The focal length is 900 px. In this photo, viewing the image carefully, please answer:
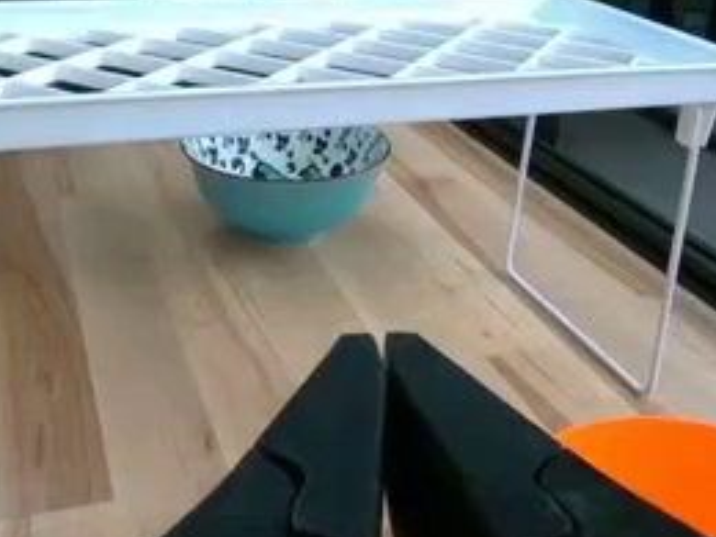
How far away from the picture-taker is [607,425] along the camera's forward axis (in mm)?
312

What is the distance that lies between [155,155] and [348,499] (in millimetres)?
590

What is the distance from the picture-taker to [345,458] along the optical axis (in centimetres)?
7.2

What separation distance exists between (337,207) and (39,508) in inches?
9.27

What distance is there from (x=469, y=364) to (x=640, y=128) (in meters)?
3.47

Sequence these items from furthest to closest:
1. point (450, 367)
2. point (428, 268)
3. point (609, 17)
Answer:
point (428, 268) → point (609, 17) → point (450, 367)

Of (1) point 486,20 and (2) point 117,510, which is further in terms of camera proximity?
(1) point 486,20

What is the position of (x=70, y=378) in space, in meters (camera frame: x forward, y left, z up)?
(0.389, 0.128, -0.048)

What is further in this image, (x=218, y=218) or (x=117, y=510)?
(x=218, y=218)

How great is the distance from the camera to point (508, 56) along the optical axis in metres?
0.36

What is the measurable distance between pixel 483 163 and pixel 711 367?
0.26 meters

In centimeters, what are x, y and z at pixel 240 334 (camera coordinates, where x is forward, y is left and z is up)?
(43.1, 5.7, -3.2)

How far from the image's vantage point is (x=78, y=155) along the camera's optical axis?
24.41 inches

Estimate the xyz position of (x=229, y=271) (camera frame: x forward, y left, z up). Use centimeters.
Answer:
(48.5, 7.1, -0.1)

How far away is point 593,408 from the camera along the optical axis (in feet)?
1.31

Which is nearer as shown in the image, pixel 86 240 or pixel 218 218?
pixel 86 240

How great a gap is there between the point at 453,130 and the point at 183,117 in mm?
470

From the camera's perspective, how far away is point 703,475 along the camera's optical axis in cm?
31.5

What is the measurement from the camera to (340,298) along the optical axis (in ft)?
1.54

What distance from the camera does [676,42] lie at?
37.3cm

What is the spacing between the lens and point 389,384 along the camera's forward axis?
0.299ft

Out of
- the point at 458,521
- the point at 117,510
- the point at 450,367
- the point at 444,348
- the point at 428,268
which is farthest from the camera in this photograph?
the point at 428,268

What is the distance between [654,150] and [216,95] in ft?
11.05
